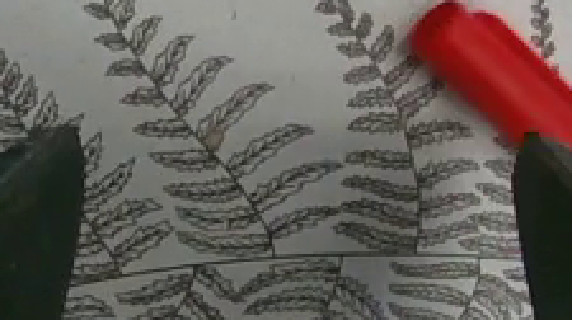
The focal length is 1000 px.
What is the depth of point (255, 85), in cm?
15.8
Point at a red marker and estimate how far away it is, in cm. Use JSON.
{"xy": [474, 54], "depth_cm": 15.9}
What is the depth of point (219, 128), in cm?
15.7
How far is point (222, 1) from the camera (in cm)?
15.5
